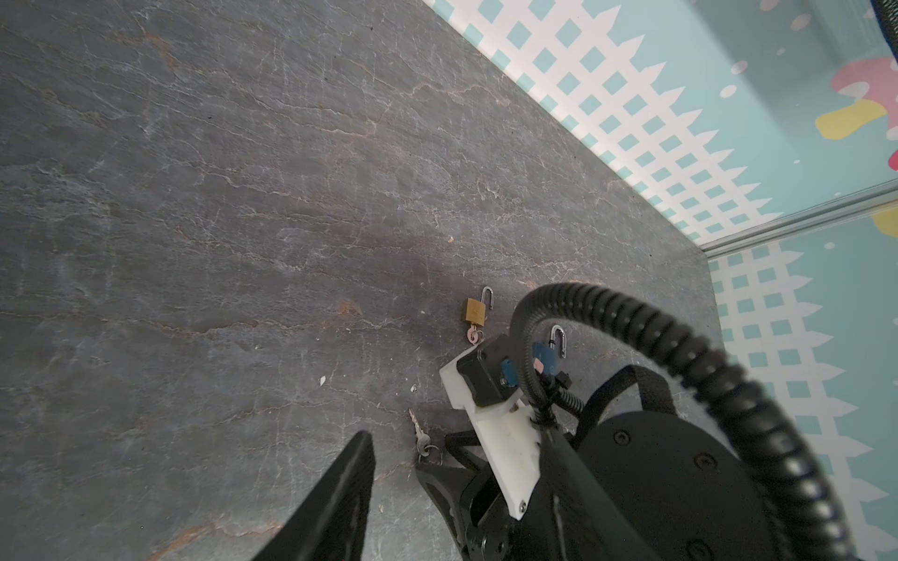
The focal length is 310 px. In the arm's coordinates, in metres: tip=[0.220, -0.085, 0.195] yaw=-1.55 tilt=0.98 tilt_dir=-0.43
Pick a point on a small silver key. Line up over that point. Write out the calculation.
Small silver key: at (422, 437)
Going straight down, the gripper lands at: (319, 424)
Gap right in the picture ~ 0.089 m
Gap up in the picture ~ -0.013 m
Picture right, in the arm's axes = (cos(yaw), sin(yaw)) = (cos(-1.55), sin(-1.55)) = (0.021, -1.000)
Picture up, in the arm's axes = (-sin(yaw), cos(yaw)) = (1.000, 0.021)
Move = gap right * picture right + gap up * picture up = 0.089 * (0.021, -1.000) + (-0.013) * (1.000, 0.021) = (-0.011, -0.089) m
New position = tip + move = (0.220, -0.085) + (-0.011, -0.089) = (0.209, -0.174) m
Length of the move = sqrt((-0.011)**2 + (-0.089)**2) = 0.090 m
Lined up before the move (within 0.02 m)? 0.090 >= 0.02, so no
